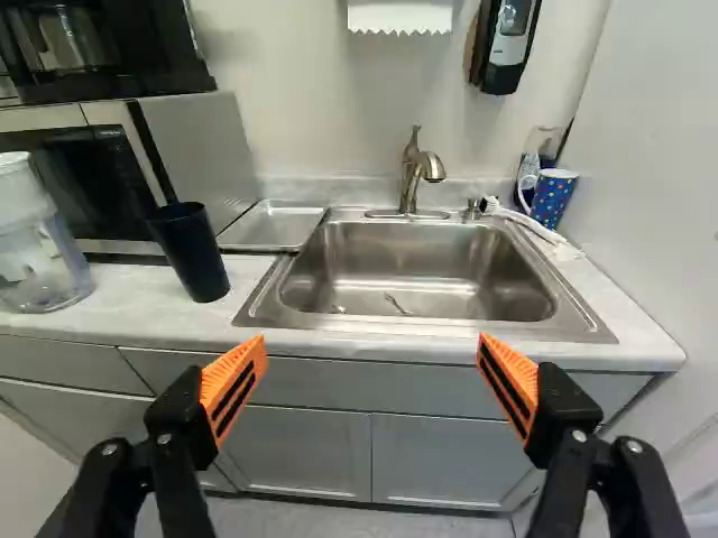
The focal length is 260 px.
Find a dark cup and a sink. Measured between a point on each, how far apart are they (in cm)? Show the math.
Dark cup: pixel (191, 256), depth ~ 41.3 cm
Sink: pixel (420, 328), depth ~ 41.9 cm
Offset across the image ~ 37.8 cm
Depth offset = 41.9 - 41.3 = 0.6 cm
Straight-line distance = sqrt(offset across the image**2 + depth offset**2) = sqrt(37.8**2 + 0.6**2) = 37.8 cm
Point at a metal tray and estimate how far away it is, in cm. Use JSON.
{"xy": [275, 228], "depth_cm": 69.2}
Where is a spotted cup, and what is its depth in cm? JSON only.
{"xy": [552, 200], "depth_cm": 64.0}
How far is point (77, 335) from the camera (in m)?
0.434
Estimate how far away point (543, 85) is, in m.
0.647
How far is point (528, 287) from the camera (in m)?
0.550
